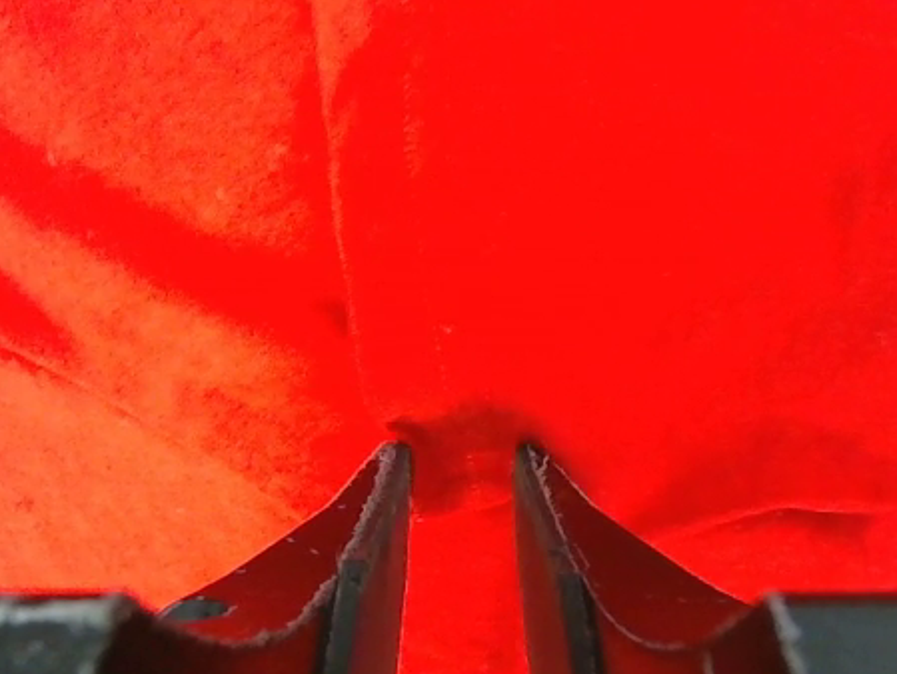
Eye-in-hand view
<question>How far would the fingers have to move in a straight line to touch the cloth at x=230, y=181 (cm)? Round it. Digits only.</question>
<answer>7</answer>
